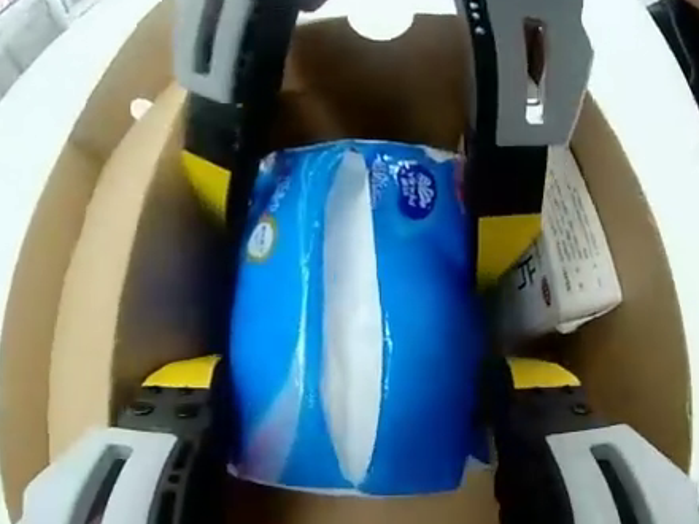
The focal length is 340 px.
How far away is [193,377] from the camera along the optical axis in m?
0.09

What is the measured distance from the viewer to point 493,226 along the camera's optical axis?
0.10 meters

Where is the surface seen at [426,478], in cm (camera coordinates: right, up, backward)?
(2.3, -6.8, -8.6)

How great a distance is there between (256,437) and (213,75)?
0.11m

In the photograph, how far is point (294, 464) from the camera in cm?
8.7

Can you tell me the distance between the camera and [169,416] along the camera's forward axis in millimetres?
70

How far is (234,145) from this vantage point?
96 millimetres

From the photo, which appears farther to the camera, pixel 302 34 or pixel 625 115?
pixel 625 115

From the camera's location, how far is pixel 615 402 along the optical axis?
8.6 centimetres

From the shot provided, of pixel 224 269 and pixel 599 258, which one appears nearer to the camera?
pixel 599 258

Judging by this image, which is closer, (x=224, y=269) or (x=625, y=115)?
(x=224, y=269)

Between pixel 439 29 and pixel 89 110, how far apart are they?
0.705ft

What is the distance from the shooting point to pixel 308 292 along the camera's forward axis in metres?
0.10

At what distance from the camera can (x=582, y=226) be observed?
0.10 m

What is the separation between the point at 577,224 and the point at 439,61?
0.307 ft

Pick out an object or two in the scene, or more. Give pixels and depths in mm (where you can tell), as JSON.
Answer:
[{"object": "small round badge", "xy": [261, 238], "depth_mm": 114}, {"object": "tissue pack", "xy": [356, 318], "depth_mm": 98}, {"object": "open shoe box", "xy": [84, 310]}, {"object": "small white printed packet", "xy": [575, 248], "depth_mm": 96}]

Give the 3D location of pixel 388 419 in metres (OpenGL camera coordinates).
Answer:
(0.011, -0.046, -0.089)

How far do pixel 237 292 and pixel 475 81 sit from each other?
9.8 centimetres
